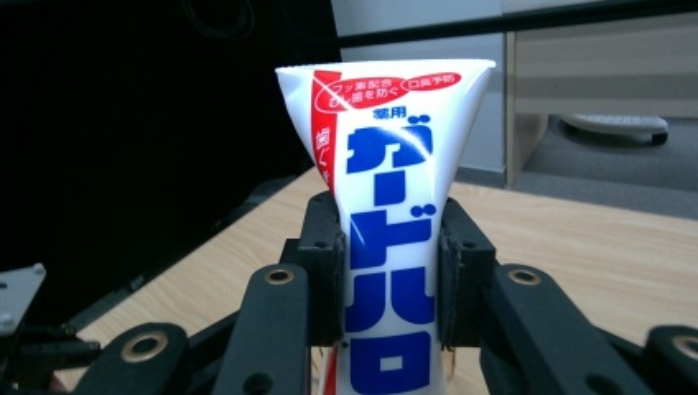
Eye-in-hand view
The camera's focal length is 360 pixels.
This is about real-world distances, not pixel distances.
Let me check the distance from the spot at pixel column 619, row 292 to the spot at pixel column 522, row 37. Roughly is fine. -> about 1.14 m
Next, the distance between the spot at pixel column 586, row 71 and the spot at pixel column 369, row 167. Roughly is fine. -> about 1.36 m
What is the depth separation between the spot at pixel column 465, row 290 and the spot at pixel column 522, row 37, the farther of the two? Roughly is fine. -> about 1.11 m
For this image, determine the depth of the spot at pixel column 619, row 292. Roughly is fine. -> about 0.30 m
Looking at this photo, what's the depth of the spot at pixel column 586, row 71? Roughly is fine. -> about 1.14 m
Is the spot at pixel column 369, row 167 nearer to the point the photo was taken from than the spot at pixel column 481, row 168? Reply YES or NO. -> YES
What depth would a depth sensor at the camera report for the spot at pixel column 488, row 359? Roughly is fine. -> about 0.07 m
